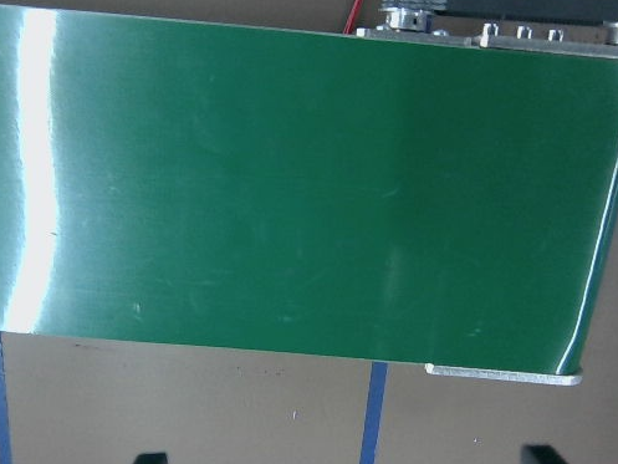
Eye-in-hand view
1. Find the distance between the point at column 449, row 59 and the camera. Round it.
0.25m
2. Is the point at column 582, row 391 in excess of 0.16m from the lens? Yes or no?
yes
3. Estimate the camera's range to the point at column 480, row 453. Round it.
0.39m
